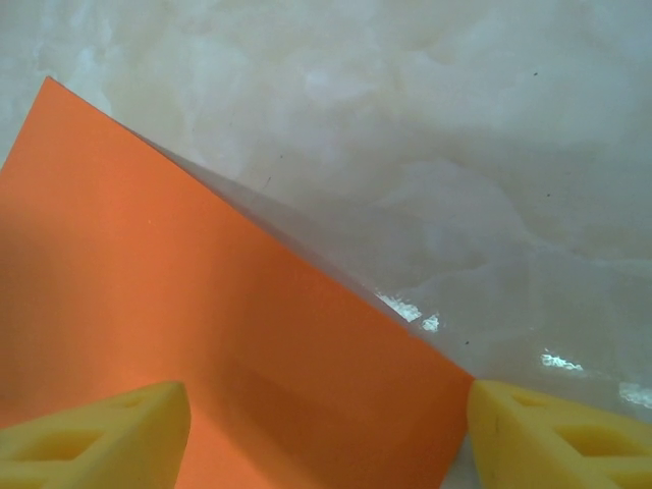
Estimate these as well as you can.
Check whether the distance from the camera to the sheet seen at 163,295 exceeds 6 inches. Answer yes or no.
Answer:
No.
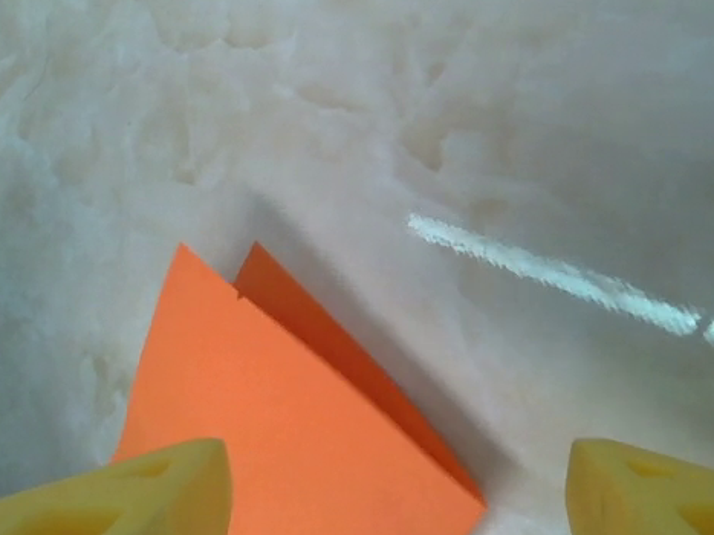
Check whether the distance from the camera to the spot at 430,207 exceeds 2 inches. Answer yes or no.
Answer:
Yes.
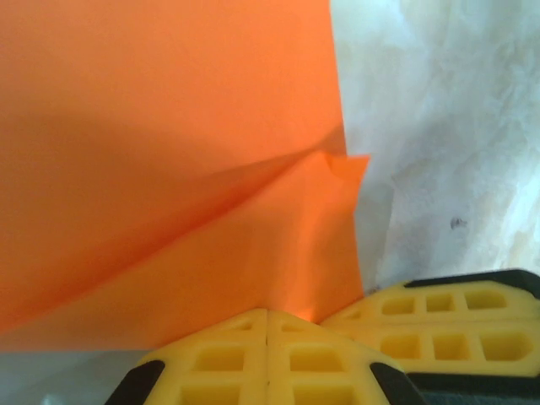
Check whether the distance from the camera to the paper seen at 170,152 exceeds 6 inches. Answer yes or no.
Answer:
No.
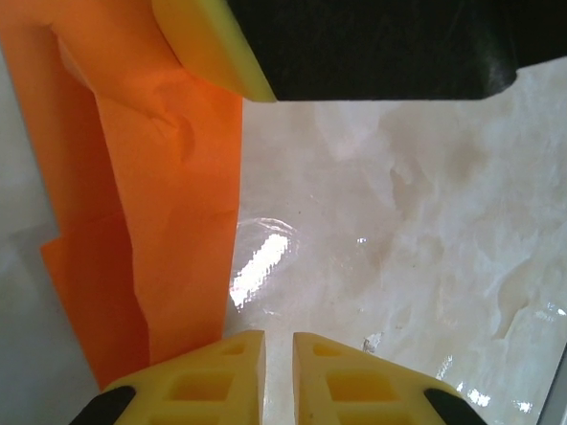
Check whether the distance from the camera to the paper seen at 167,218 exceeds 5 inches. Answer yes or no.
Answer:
No.
